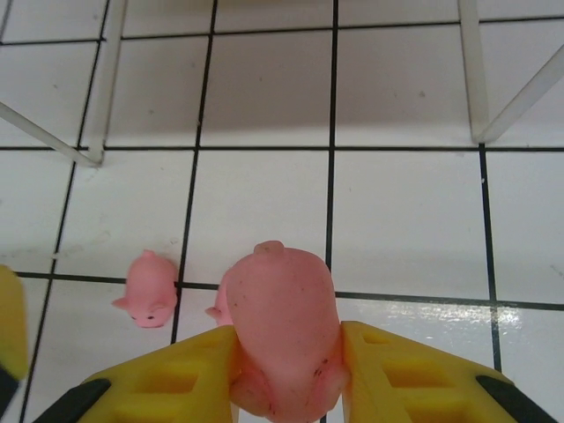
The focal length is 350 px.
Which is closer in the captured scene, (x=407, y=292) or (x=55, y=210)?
(x=407, y=292)

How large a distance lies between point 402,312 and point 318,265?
0.492 ft

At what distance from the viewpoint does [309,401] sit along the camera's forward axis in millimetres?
82

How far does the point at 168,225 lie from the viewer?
0.249m

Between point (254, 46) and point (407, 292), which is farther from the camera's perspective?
point (254, 46)

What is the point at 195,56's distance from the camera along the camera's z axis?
27.9 centimetres

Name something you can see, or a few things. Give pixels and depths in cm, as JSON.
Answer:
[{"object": "pink pig", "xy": [284, 326], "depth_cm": 7.9}]

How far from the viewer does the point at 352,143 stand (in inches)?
9.63

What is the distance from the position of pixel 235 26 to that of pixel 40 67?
17.4 centimetres

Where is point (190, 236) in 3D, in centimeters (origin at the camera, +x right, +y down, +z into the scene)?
(-6.4, 1.5, 24.5)

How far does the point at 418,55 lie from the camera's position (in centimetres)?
25.3

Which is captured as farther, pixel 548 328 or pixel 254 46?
pixel 254 46

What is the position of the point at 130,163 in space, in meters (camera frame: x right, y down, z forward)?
(-0.115, -0.040, 0.265)

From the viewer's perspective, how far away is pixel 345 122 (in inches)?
9.80

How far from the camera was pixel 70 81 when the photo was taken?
0.291 metres

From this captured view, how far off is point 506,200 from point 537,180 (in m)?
0.024

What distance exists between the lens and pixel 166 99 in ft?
0.899

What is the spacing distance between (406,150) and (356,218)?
0.059m
